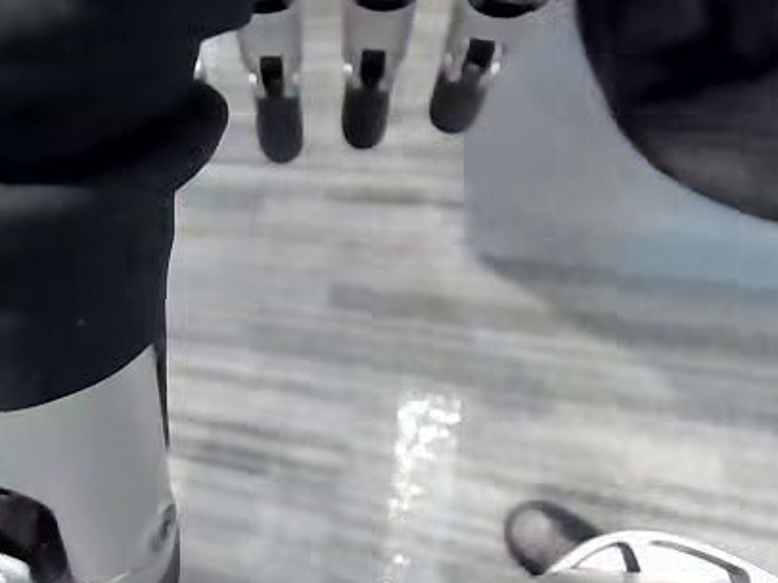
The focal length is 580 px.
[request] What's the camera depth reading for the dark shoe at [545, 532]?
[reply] Approximately 504 millimetres
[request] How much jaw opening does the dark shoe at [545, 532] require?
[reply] Approximately 65 millimetres
